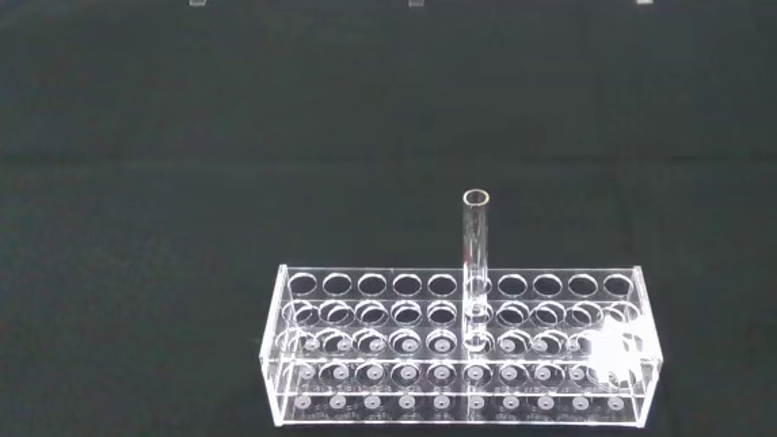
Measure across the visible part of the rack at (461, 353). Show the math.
True span ≈ 24.8 cm
Opposite edges: (270, 307), (650, 309)
Span in pixels = √((650 - 270)² + (309 - 307)²) = 380 px
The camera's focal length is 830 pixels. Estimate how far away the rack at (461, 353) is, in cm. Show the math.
Depth = focal length × true span / span in pixels = 830 × 24.8 / 380 = 54.2 cm
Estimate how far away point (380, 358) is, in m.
0.551
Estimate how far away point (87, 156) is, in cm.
77.9
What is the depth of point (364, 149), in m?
0.788
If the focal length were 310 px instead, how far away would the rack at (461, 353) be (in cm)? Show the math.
Depth = focal length × true span / span in pixels = 310 × 24.8 / 380 = 20.2 cm
